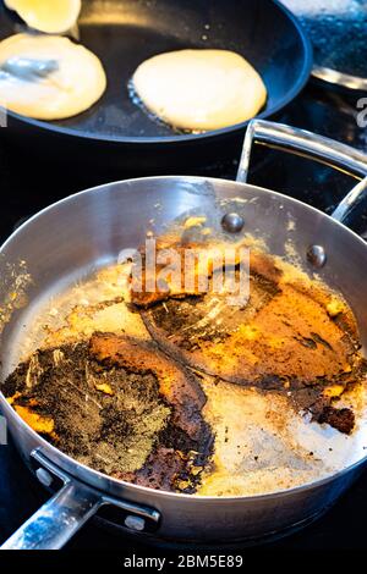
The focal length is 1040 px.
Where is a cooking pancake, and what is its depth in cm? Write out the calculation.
Position in the image: (200, 88)
Edges: (132, 82), (266, 94)
Apparent size = sqrt((266 - 132)^2 + (94 - 82)^2) = 135 px
Real size: about 10.9 cm
Distance = focal length * real size / apparent size = 1040 * 10.9 / 135 = 84.0 cm
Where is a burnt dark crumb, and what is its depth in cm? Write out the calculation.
Position in the image: (338, 419)
Edges: (321, 413), (354, 424)
Apparent size = sqrt((354 - 321)^2 + (424 - 413)^2) = 35 px
Real size: about 2.1 cm
Distance = focal length * real size / apparent size = 1040 * 2.1 / 35 = 62.4 cm
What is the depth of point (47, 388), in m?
0.631
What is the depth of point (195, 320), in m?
0.692
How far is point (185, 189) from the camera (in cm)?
72.1
